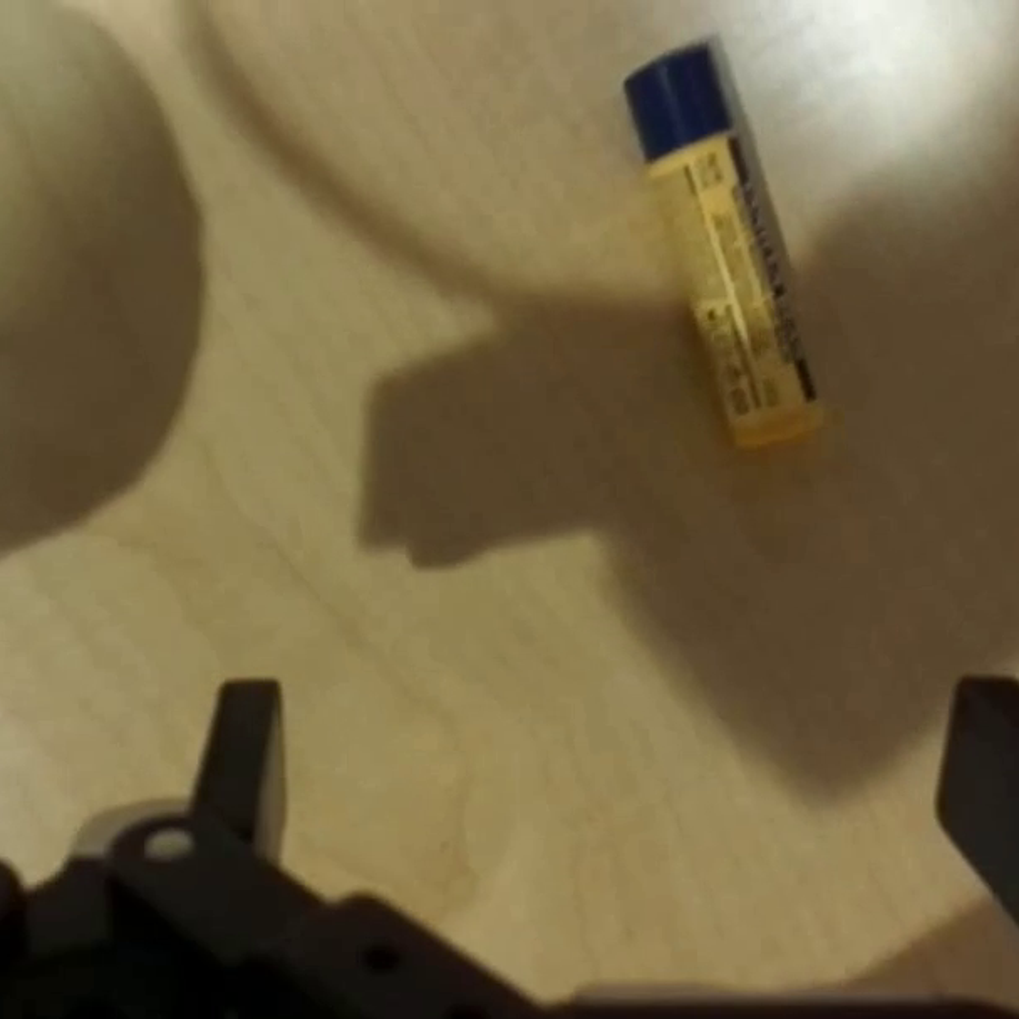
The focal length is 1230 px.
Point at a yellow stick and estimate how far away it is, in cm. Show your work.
Position in the image: (734, 270)
Edges: (678, 261), (779, 229)
Apparent size = √((779 - 678)² + (261 - 229)²) = 106 px
True size ≈ 1.8 cm
Depth = focal length × true size / apparent size = 1230 × 1.8 / 106 = 20.9 cm
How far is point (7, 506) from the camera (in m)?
0.213
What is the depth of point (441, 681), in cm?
22.9
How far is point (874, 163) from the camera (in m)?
0.227
